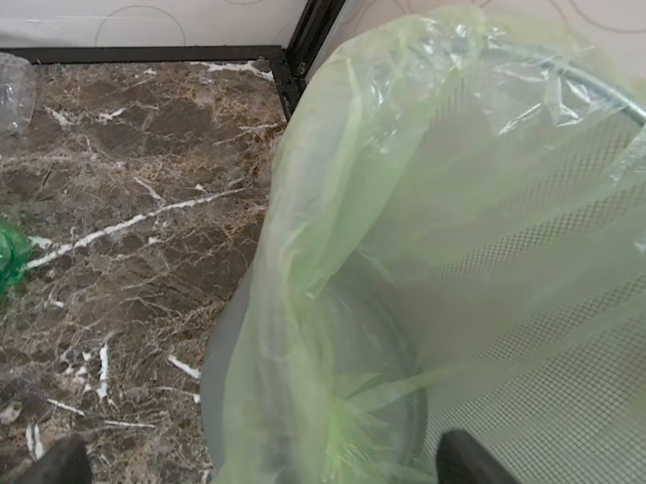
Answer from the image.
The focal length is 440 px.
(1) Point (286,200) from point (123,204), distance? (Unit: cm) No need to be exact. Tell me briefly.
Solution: Measured in 3D, the distance from point (286,200) to point (123,204) is 32 centimeters.
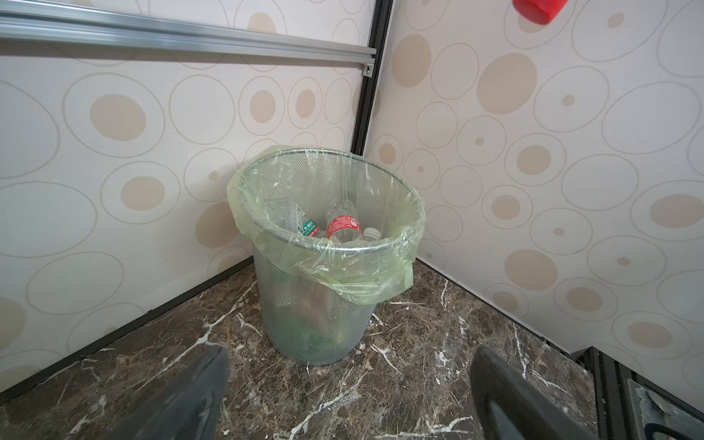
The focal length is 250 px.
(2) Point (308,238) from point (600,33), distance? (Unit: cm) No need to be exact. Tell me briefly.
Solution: Measured in 3D, the distance from point (308,238) to point (600,33) is 57 centimeters.
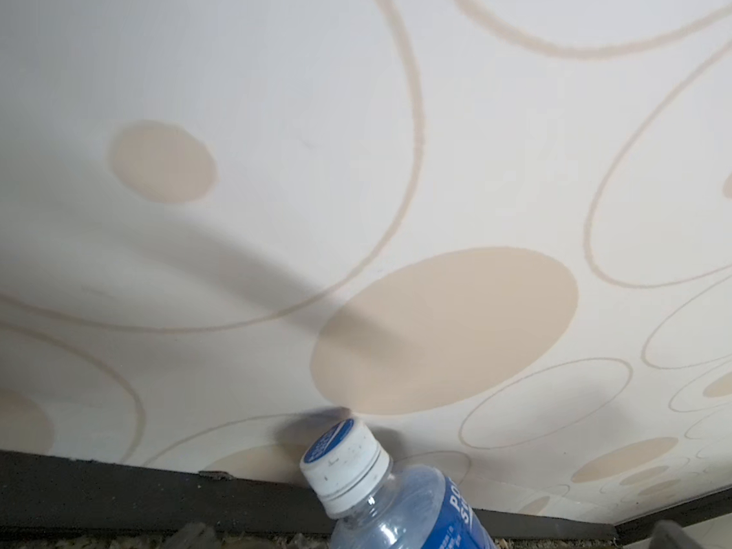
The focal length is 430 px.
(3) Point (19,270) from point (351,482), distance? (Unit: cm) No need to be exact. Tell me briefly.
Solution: Measured in 3D, the distance from point (19,270) to point (351,482) is 12 centimeters.
